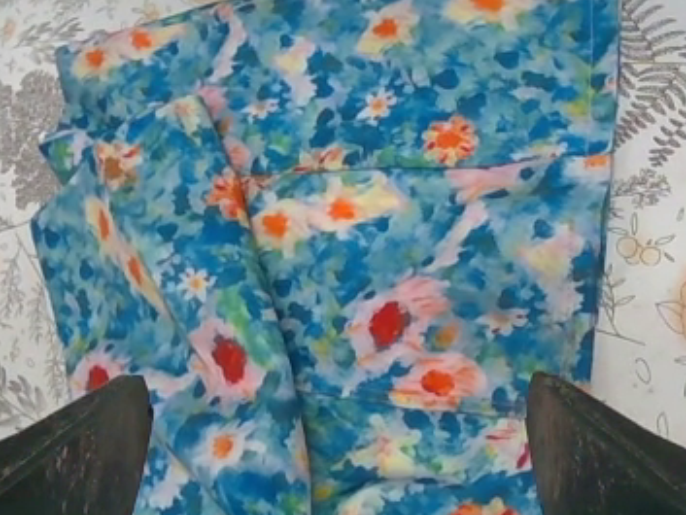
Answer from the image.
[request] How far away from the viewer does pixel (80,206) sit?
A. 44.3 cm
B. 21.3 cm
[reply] A. 44.3 cm
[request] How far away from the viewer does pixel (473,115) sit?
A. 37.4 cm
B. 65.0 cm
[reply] A. 37.4 cm
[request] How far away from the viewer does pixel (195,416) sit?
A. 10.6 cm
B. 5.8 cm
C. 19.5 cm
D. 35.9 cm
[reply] D. 35.9 cm
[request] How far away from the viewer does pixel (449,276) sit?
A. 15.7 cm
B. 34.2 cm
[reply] B. 34.2 cm
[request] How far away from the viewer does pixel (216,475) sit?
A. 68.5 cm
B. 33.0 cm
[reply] B. 33.0 cm
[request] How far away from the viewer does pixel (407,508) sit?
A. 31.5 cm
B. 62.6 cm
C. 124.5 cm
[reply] A. 31.5 cm
